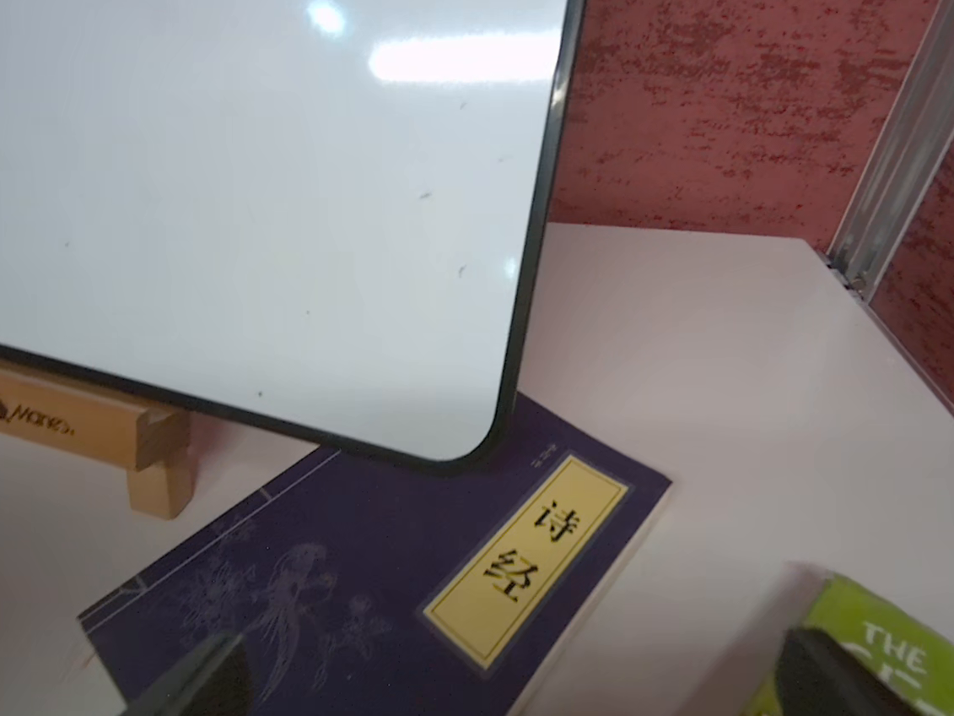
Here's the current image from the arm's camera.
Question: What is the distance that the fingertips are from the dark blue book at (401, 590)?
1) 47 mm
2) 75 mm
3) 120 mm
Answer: 3

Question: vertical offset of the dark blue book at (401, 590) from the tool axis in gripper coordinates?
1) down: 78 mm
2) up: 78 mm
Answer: 1

